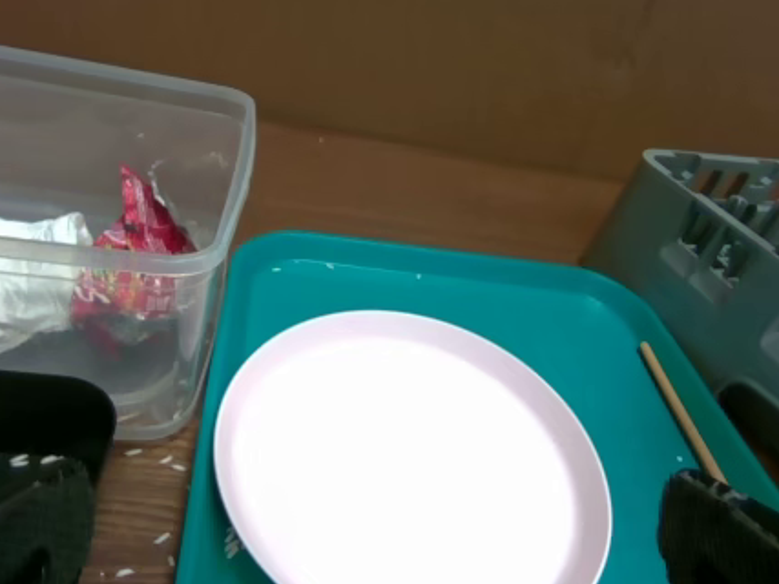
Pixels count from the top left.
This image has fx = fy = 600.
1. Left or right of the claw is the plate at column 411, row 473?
right
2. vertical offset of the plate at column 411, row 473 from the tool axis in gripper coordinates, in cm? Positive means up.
-13.5
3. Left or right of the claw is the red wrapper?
left
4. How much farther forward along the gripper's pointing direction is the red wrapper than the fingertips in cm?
13.1
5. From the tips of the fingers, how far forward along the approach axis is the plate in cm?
14.4
